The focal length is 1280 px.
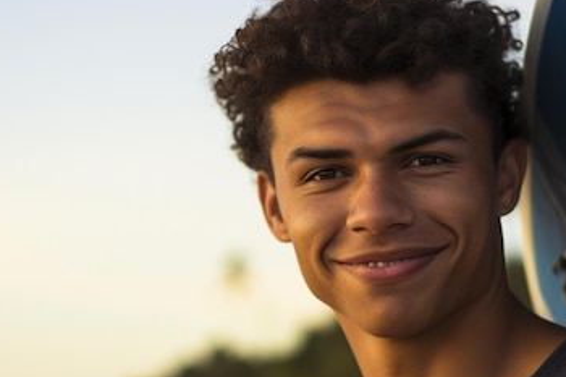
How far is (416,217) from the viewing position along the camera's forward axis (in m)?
2.27

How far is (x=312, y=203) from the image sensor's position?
93.4 inches

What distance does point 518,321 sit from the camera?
95.0 inches

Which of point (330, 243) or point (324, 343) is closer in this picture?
point (330, 243)

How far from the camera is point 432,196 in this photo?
227 cm

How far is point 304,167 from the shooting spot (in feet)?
7.83

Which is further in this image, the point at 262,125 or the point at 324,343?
the point at 324,343

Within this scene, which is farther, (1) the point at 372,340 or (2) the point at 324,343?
(2) the point at 324,343

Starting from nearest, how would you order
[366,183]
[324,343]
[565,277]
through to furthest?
1. [366,183]
2. [565,277]
3. [324,343]

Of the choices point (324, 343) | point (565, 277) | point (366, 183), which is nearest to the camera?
point (366, 183)

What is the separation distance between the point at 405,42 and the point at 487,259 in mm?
436

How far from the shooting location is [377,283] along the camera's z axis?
7.65 feet

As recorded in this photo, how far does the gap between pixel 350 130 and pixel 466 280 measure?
0.35 m

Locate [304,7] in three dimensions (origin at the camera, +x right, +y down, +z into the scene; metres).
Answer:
(0.04, -0.36, 2.58)

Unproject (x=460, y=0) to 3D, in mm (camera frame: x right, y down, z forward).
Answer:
(371, -392, 2700)

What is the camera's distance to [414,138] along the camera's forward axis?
227cm

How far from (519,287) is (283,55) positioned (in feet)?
133

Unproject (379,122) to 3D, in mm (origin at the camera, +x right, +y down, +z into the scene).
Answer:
(171, -118, 2289)

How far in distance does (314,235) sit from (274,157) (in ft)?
0.77

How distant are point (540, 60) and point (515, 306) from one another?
517 millimetres

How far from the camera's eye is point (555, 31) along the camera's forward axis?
2.52 m

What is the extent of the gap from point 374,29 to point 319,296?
1.71ft

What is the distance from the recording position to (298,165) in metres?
2.40
